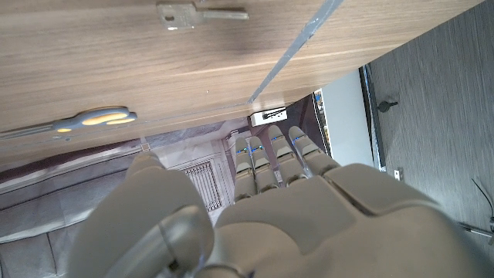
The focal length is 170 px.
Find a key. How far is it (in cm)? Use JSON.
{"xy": [199, 13], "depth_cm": 13.3}
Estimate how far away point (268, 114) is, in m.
0.699
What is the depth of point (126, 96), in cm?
25.5
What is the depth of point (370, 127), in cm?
169.3
